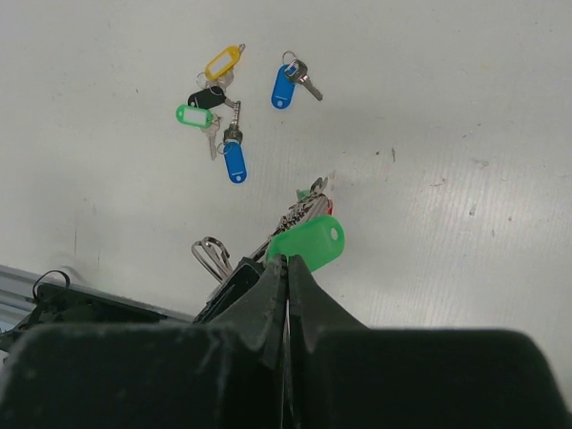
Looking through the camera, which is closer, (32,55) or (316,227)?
(316,227)

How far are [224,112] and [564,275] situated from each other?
39.7 centimetres

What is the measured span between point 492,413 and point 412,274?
1.271 ft

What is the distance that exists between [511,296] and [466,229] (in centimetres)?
8.2

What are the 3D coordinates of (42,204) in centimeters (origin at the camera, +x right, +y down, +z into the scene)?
(-34.6, -1.4, 52.9)

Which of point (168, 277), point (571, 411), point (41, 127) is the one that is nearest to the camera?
point (571, 411)

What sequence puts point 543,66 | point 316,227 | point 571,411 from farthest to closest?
point 571,411, point 543,66, point 316,227

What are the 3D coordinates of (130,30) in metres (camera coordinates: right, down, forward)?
(-0.192, -0.227, 0.461)

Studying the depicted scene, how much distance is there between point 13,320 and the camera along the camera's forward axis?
0.568 metres

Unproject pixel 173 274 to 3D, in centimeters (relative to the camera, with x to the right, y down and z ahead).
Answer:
(-14.4, 7.7, 47.9)

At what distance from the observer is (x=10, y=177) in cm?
54.0

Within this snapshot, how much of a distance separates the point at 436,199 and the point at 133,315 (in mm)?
404

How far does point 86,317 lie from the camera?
1.572ft

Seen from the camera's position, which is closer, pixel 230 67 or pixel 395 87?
pixel 395 87

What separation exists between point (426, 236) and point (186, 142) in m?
0.299

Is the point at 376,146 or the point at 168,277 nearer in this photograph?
the point at 376,146

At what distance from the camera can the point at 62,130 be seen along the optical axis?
0.505 m

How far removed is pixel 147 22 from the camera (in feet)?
1.485

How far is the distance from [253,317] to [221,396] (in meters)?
0.054

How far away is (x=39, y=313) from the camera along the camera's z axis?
44.9cm

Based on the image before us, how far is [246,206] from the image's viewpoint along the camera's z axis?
441 millimetres

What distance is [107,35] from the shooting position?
471 mm

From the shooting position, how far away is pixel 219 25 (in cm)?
42.7
